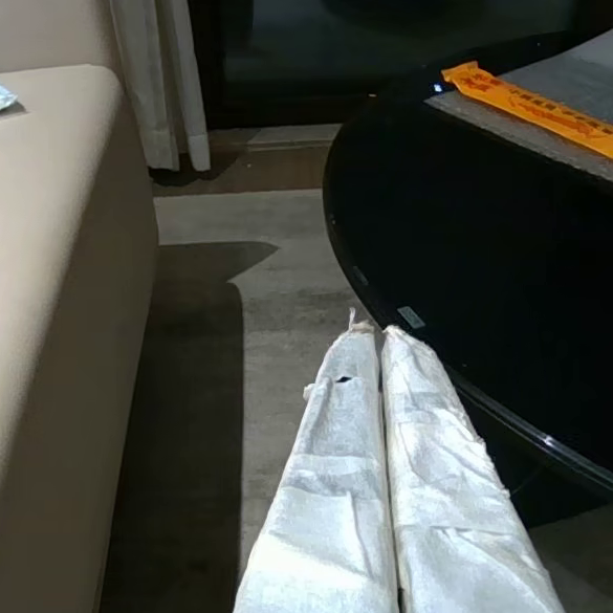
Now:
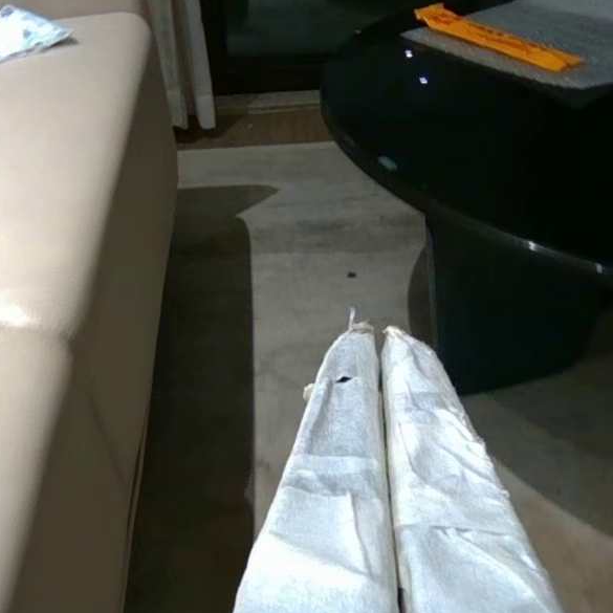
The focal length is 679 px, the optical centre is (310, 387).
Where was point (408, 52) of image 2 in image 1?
[433, 125]
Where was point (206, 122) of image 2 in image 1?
[200, 163]
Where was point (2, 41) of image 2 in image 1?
out of view
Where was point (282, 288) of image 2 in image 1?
[279, 379]
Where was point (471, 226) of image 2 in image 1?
[533, 442]
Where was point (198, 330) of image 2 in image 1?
[178, 435]
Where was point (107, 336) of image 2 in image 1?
[19, 572]
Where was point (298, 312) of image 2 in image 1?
[296, 412]
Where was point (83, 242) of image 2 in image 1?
out of view
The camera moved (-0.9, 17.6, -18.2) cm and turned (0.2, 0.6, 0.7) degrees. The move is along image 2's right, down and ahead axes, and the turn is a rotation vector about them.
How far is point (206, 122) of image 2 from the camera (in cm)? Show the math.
In image 1: (200, 163)
Lens distortion: small
With the camera's turn undone = (200, 163) rotated by (-0.2, -0.6, -0.7) degrees = (190, 167)
Parallax in y = 167 − 122 = 45 px
Pixels from centre = 167 − 387 = -220 px
Depth = (focal length × move down − pixels from centre × move ahead) / parallax = (679 × 17.6 − (-220) × (-18.2)) / 45 = (11950.4 − 4004) / 45 = 7946.4 / 45 = 176.6 cm
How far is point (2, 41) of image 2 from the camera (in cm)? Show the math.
In image 1: out of view, so can't triangulate
Depth by eye ≈ 92.5 cm
